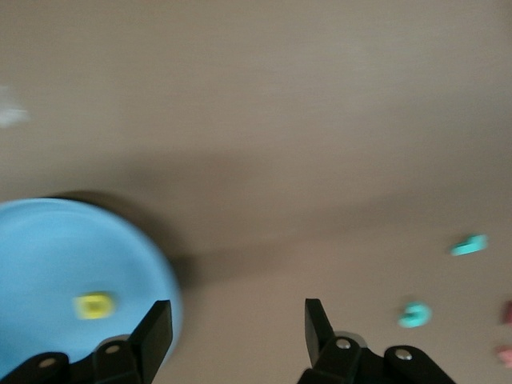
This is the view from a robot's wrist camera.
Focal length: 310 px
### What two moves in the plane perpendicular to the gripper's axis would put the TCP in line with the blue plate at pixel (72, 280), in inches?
6.3 inches left / 1.0 inches down.

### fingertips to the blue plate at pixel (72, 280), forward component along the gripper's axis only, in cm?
Around 11.6 centimeters.

